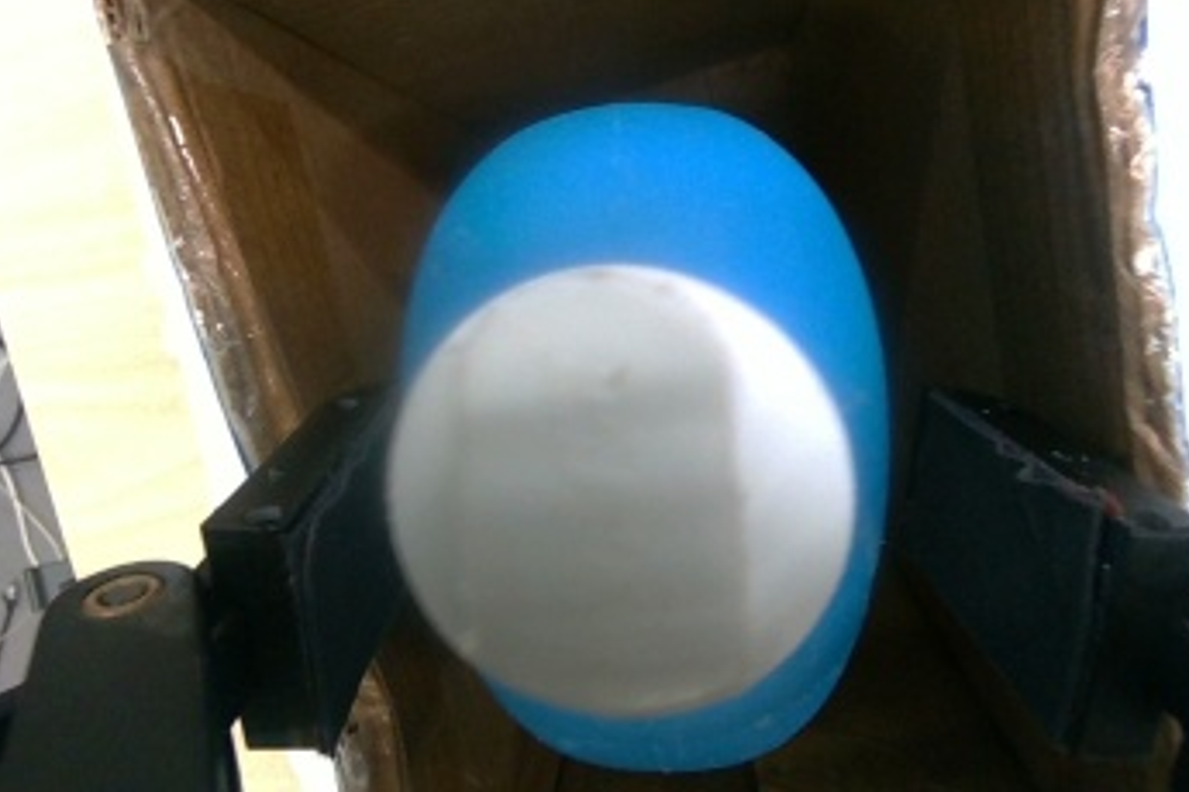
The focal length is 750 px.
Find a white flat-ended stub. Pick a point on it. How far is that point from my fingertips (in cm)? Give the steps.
Where the fingertips would meet: at (653, 429), depth ≈ 11.4 cm
White flat-ended stub: at (622, 490), depth ≈ 6.6 cm
Ahead = object depth − fingertip depth = 6.6 − 11.4 = -4.8 cm
Right of the fingertips ≈ -0.7 cm
Down from the fingertips ≈ 0.2 cm
Total distance = √(ahead² + right² + down²) = √((-4.8)² + (-0.7)² + 0.2²) = 4.9 cm
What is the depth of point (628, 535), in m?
0.07
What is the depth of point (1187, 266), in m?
0.22
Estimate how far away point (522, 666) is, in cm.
7.0
